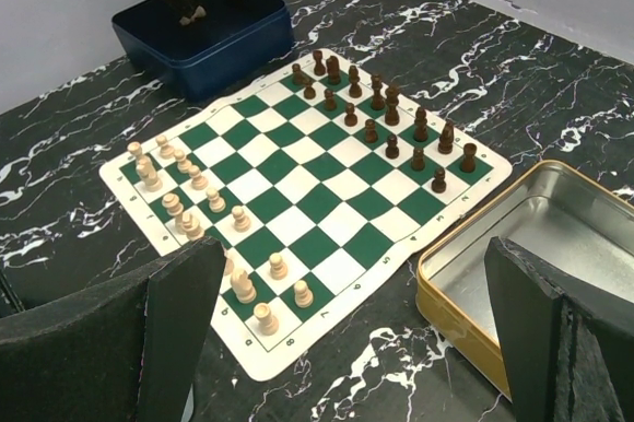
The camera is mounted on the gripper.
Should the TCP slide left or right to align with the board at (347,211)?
left
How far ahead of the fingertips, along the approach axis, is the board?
about 21.1cm
